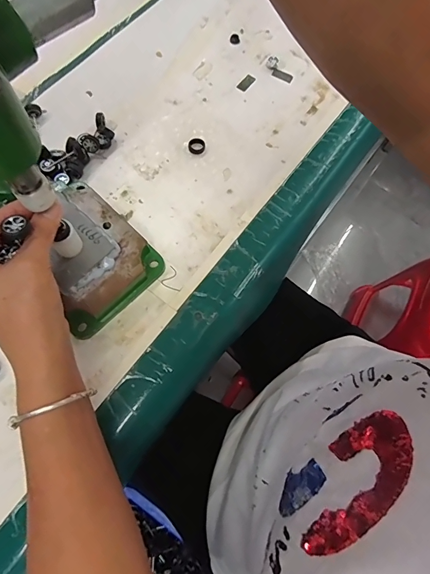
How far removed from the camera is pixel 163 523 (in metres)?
0.793

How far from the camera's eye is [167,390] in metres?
0.377

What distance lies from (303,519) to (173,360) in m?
0.177

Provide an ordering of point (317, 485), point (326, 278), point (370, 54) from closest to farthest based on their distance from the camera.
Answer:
point (370, 54) → point (317, 485) → point (326, 278)

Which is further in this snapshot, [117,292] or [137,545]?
[117,292]

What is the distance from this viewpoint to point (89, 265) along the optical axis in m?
0.357

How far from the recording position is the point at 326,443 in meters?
0.274

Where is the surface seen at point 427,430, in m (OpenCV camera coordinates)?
(0.119, 0.080, 0.219)

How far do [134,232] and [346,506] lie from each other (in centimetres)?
28.6

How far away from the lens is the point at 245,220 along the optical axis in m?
0.421

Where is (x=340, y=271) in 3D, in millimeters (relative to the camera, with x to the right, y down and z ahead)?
(415, -55, 1265)

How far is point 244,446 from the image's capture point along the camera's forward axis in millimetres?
449

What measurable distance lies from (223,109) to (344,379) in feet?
1.153

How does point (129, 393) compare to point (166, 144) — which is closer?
point (129, 393)

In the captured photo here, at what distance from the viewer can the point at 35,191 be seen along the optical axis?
26.4 centimetres

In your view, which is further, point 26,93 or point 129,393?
point 26,93

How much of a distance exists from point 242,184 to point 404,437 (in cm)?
30.4

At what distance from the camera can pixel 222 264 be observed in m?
0.404

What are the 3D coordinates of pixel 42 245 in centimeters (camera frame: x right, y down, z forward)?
(-12.8, -3.1, 27.3)

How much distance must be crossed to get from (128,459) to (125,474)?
0.51 inches

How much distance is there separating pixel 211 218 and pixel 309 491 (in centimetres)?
27.5

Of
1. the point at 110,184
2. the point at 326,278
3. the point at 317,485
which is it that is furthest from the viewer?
the point at 326,278

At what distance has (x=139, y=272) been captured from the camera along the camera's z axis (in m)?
0.366
